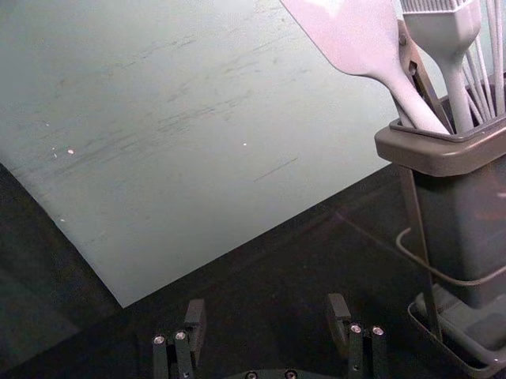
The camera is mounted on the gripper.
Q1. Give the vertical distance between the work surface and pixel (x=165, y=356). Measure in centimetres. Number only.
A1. 23.4

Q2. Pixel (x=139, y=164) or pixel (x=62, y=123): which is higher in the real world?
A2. pixel (x=62, y=123)

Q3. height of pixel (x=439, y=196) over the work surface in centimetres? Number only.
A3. 16.5

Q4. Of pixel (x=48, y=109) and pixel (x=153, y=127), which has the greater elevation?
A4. pixel (x=48, y=109)

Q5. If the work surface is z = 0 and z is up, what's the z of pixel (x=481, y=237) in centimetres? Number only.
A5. 12.7

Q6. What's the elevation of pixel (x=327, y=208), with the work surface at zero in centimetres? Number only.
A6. 0.0

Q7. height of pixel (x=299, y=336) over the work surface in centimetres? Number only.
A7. 0.0

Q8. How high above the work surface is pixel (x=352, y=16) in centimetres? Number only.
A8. 30.0

